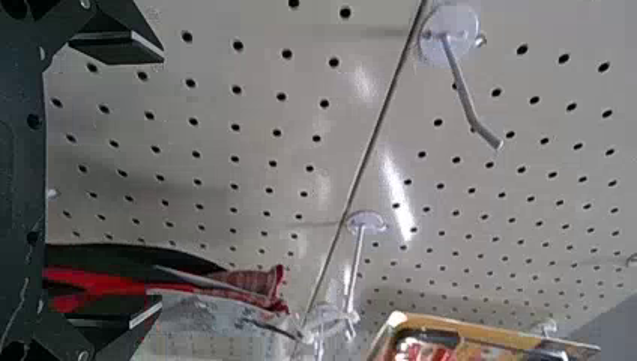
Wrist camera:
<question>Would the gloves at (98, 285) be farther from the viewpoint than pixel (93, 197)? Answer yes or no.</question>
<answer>No.</answer>
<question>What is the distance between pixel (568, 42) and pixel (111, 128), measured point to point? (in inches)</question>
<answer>11.9 inches.</answer>
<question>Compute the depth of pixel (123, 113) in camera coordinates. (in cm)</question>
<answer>22.0 centimeters.</answer>
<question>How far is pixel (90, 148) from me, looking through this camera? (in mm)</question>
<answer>238 millimeters.</answer>
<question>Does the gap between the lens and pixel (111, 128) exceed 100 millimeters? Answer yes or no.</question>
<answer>Yes.</answer>
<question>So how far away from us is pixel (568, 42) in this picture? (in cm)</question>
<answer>19.5 centimeters.</answer>
